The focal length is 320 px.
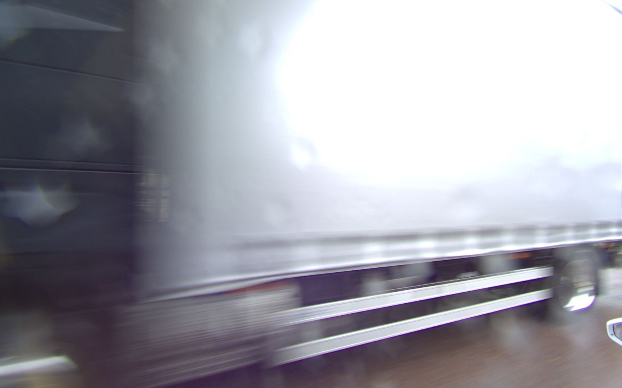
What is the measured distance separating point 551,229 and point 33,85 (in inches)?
182

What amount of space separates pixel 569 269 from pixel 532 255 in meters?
1.06

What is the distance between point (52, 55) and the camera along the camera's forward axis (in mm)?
1515

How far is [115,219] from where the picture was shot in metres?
1.67

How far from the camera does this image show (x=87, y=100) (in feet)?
5.23

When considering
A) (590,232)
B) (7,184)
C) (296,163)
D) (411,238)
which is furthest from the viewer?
(590,232)

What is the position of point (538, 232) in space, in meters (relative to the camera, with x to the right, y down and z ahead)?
(2.30, 0.36, 3.26)

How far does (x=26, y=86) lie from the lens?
1478 millimetres

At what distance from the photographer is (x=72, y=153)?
156 cm

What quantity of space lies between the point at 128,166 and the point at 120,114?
26 cm

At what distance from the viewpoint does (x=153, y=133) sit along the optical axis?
1.75 meters

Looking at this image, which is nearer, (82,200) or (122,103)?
(82,200)

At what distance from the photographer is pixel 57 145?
1.53 metres

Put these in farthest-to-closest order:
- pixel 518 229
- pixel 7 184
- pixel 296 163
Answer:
pixel 518 229, pixel 296 163, pixel 7 184

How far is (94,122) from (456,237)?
110 inches

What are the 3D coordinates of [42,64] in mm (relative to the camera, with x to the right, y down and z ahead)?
(-1300, -608, 1534)

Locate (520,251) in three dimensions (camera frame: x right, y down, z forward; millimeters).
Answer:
(2095, 534, 3233)

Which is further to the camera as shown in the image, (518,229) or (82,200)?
(518,229)

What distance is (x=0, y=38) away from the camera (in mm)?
1483

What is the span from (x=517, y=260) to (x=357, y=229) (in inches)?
81.7

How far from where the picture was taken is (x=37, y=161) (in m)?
1.55

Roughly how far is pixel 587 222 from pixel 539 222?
1.20 metres

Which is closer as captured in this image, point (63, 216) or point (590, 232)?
point (63, 216)
